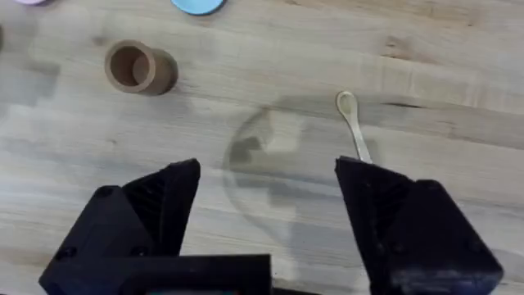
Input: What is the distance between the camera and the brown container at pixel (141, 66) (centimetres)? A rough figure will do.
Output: About 39 cm
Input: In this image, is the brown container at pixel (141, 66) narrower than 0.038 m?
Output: No
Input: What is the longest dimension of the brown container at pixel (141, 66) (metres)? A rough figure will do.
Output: About 0.08 m
